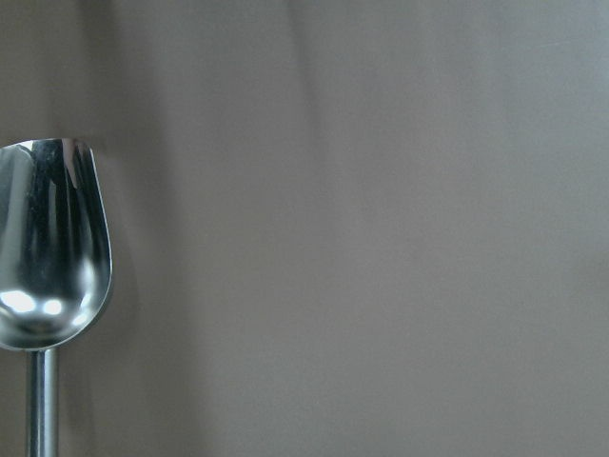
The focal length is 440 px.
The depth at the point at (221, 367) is 13.4 inches.
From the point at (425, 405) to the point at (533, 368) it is 3.7 inches.
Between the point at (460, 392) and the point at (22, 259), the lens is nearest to the point at (22, 259).
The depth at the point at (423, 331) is 13.8 inches.
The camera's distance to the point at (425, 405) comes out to 13.9 inches.
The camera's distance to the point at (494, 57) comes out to 13.7 inches.
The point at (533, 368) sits 14.1 inches from the camera.
